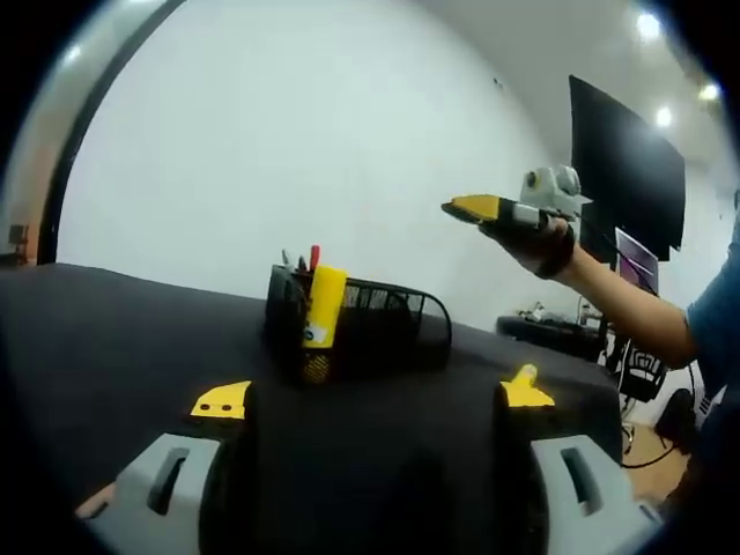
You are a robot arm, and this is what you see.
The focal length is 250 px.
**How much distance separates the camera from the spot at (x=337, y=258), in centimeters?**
68.0 centimeters

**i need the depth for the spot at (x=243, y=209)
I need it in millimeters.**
510 millimeters

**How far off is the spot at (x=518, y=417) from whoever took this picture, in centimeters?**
6.9 centimeters

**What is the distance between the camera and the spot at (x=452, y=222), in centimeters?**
92.7 centimeters

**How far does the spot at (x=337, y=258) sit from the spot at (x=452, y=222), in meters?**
0.509 meters

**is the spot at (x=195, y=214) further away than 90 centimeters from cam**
no

